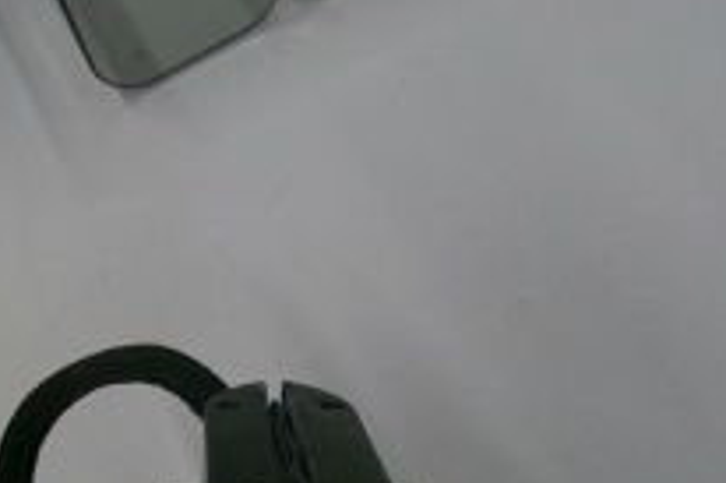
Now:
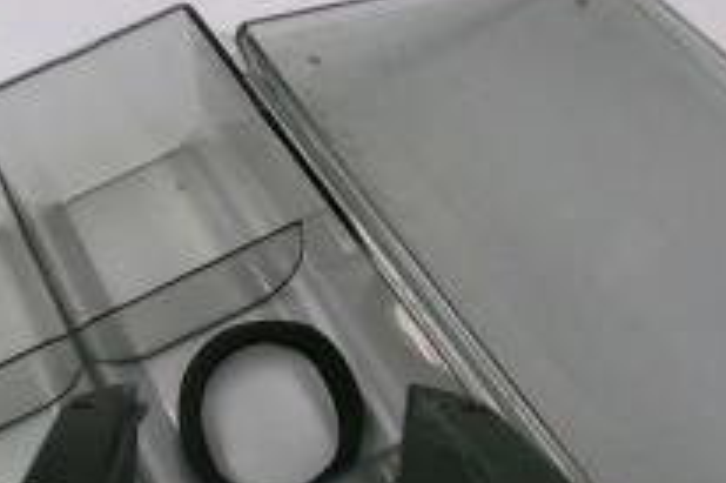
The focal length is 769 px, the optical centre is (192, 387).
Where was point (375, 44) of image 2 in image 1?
out of view
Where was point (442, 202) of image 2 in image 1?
out of view
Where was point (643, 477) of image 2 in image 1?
out of view
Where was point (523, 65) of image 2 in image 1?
out of view
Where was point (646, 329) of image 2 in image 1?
out of view
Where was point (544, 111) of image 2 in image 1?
out of view
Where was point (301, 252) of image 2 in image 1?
out of view
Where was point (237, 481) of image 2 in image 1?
out of view
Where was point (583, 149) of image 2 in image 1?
out of view
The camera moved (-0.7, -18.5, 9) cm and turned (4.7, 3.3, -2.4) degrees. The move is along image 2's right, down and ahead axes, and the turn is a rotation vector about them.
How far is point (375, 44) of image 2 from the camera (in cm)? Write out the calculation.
Same point in image 1: out of view, so can't triangulate
Estimated depth: about 23.8 cm
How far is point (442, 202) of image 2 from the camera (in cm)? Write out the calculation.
Same point in image 1: out of view, so can't triangulate
Estimated depth: about 20.9 cm
